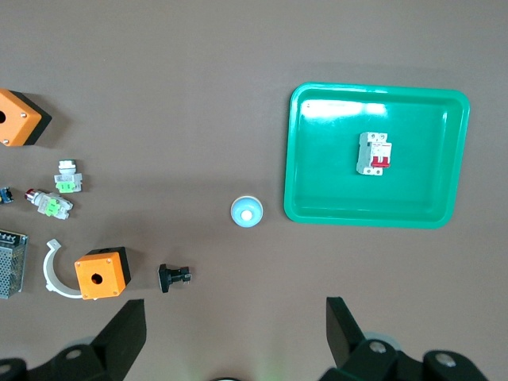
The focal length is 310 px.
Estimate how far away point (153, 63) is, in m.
0.574
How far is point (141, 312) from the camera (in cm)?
14.4
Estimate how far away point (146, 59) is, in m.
0.572
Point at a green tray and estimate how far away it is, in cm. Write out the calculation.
Location: (317, 159)
Endpoints: (287, 151), (461, 161)
Span in pixels = sqrt((461 - 287)**2 + (161 - 151)**2) = 174 px
Real span ~ 33.6 cm
Depth = focal length * real span / span in pixels = 310 * 33.6 / 174 = 59.9 cm
